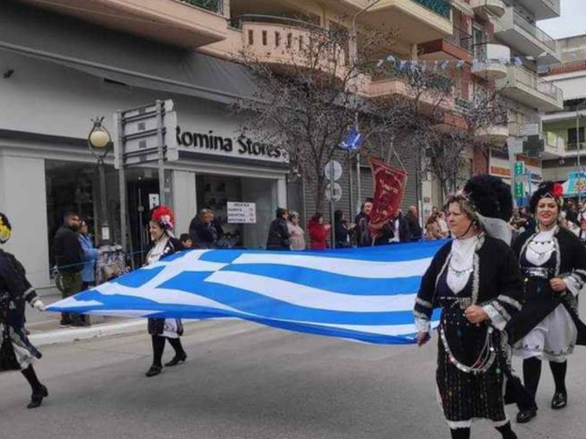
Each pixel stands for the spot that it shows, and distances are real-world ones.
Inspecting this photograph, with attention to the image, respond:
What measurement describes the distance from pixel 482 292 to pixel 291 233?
37.0 ft

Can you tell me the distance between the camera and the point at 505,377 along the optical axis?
16.2ft

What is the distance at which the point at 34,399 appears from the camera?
632cm

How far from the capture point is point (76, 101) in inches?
620

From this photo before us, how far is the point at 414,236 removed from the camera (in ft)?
57.2

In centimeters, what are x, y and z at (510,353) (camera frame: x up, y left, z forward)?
(-102, -165, 488)

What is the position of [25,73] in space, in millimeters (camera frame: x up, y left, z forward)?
(3082, 5627, 14642)

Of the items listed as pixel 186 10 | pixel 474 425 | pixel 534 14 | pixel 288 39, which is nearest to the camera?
pixel 474 425

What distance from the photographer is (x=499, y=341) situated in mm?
4033

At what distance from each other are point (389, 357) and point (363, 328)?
8.58 feet

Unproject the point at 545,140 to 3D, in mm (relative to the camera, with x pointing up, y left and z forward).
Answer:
(4967, -15878, 40484)

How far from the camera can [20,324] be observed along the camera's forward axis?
6170 millimetres

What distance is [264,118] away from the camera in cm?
1735

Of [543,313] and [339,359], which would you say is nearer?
[543,313]

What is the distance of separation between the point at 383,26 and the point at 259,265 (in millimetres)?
20487

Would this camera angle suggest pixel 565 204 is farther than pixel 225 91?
Yes

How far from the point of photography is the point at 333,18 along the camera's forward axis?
917 inches

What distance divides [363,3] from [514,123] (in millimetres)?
15405

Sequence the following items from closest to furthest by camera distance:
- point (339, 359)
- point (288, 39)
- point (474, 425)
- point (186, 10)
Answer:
1. point (474, 425)
2. point (339, 359)
3. point (186, 10)
4. point (288, 39)

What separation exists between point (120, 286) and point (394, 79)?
59.2ft

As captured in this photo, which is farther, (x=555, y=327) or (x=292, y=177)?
(x=292, y=177)

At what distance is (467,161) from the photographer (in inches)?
1187

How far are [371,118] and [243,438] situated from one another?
700 inches
